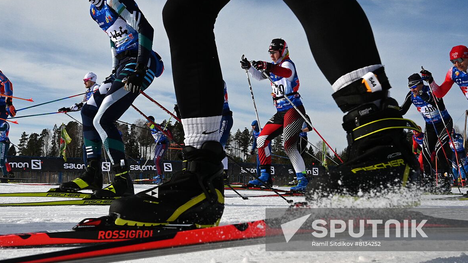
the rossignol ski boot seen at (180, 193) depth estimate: 124 centimetres
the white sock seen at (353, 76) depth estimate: 102 centimetres
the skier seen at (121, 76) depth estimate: 326 centimetres
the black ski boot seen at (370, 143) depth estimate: 97 centimetres
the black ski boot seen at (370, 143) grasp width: 12 centimetres
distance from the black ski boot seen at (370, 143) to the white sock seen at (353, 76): 14 centimetres
